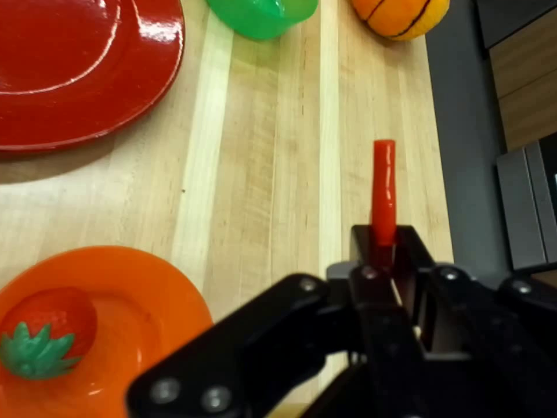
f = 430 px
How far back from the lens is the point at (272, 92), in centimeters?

About 40.6 centimeters.

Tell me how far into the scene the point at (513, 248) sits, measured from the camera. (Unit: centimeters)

About 201.3 centimeters.

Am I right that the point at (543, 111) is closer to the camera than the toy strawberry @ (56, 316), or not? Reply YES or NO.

NO.

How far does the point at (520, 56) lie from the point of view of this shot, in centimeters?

About 241.5 centimeters.

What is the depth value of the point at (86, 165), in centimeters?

About 29.1 centimeters.

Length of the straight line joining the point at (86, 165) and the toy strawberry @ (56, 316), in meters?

About 0.115 meters.

